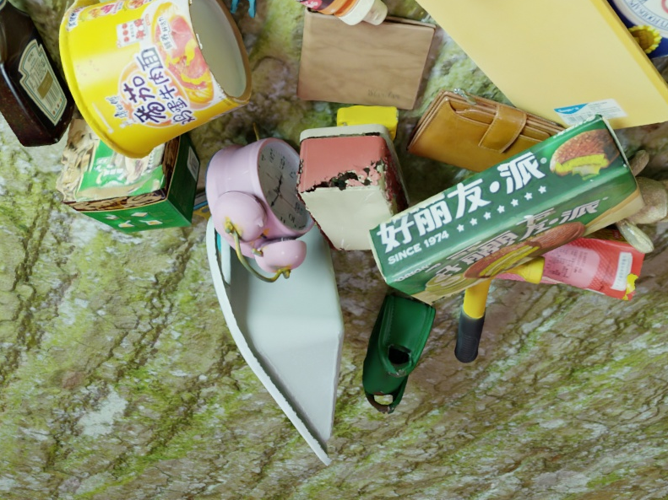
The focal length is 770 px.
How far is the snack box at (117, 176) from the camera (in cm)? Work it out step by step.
Endpoints: (61, 169), (196, 190)
Real size: about 13.7 cm
Size in the image = sqrt((196 - 61)^2 + (190 - 169)^2) = 137 px
Depth = focal length * real size / size in the image = 770 * 13.7 / 137 = 77.0 cm
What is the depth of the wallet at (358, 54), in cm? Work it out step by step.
Endpoints: (300, 53), (431, 64)
Real size: about 11.8 cm
Size in the image = sqrt((431 - 300)^2 + (64 - 53)^2) = 131 px
Depth = focal length * real size / size in the image = 770 * 11.8 / 131 = 69.4 cm
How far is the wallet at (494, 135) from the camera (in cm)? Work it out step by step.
Endpoints: (436, 96), (559, 131)
Real size: about 12.2 cm
Size in the image = sqrt((559 - 436)^2 + (131 - 96)^2) = 128 px
Depth = focal length * real size / size in the image = 770 * 12.2 / 128 = 73.4 cm
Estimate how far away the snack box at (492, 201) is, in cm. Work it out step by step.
Endpoints: (379, 271), (627, 159)
Real size: about 25.6 cm
Size in the image = sqrt((627 - 379)^2 + (271 - 159)^2) = 272 px
Depth = focal length * real size / size in the image = 770 * 25.6 / 272 = 72.5 cm
